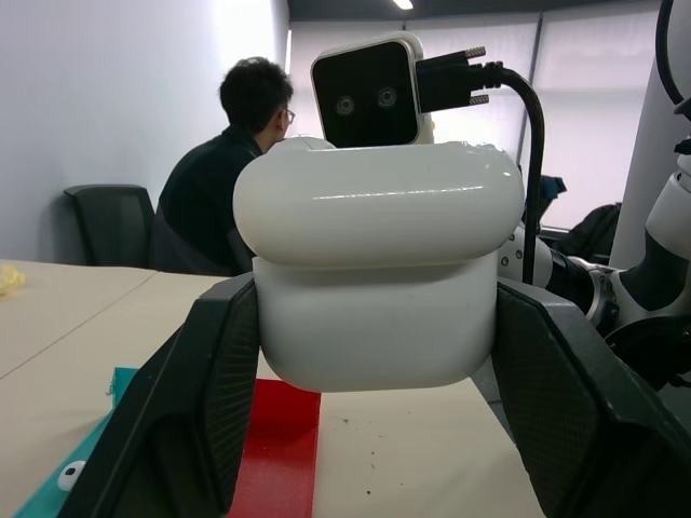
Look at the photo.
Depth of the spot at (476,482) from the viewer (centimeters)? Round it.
28 centimeters.
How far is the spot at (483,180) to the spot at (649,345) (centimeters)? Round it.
27 centimeters.
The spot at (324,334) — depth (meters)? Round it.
0.08 meters.
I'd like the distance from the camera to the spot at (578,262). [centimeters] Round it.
31 centimeters.
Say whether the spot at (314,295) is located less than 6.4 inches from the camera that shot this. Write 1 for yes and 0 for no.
1
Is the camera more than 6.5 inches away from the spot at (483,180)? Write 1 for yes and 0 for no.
0
